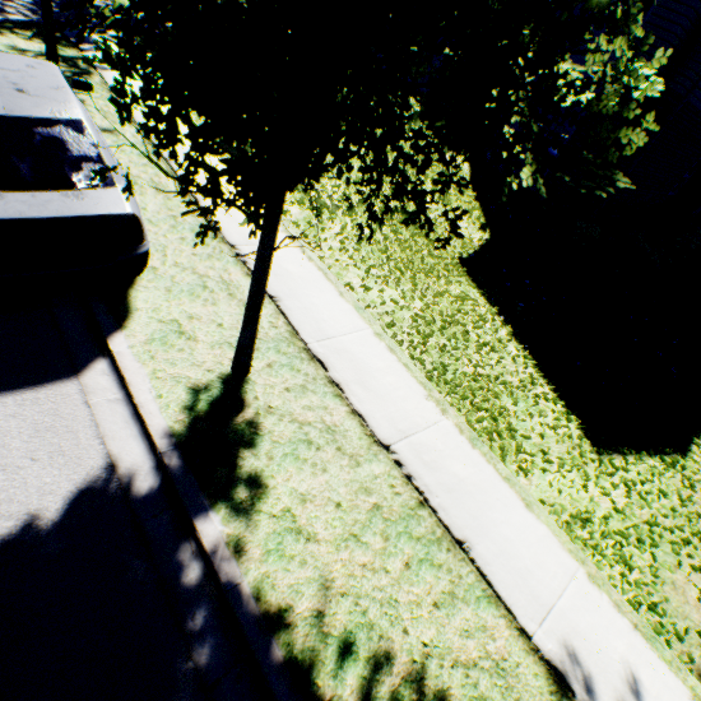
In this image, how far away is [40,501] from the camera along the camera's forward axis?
332 cm

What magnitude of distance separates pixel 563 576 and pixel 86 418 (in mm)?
5082

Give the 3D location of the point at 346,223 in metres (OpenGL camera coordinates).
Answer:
(-0.06, 2.62, -8.53)

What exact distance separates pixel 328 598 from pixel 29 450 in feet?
9.18

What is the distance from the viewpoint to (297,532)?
365 centimetres

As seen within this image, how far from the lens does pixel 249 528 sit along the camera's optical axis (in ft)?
11.6

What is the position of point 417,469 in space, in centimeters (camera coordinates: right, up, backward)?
(78, -136, -458)

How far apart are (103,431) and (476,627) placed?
12.6ft

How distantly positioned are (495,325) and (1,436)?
23.0 ft

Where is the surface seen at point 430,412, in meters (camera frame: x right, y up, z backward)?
(1.07, -0.82, -5.32)

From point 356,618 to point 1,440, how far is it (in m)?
3.31

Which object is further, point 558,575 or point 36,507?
point 558,575

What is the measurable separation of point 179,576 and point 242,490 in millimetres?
815

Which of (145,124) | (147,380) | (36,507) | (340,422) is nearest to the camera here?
(145,124)

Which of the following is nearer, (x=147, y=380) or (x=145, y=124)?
(x=145, y=124)

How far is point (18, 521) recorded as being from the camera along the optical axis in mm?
3178

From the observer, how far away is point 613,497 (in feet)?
17.8

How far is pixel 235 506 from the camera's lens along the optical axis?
3644mm

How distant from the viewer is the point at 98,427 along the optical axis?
12.8 ft

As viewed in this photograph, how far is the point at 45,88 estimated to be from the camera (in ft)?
15.1

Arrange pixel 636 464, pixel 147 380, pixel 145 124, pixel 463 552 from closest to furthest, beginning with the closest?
pixel 145 124
pixel 463 552
pixel 147 380
pixel 636 464

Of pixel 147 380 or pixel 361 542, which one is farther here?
pixel 147 380

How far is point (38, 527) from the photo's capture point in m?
3.19
